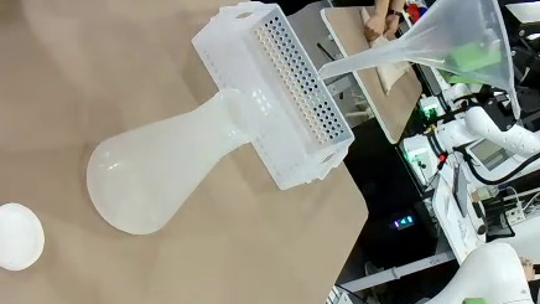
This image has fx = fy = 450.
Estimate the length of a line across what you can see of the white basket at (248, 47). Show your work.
Physical size ≈ 29.1 cm
Opposite edges: (225, 8), (325, 175)
Size in pixels = √((325 - 225)² + (175 - 8)²) = 195 px
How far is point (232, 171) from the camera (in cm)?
59.6
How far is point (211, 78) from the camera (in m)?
0.63
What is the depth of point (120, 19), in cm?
50.1
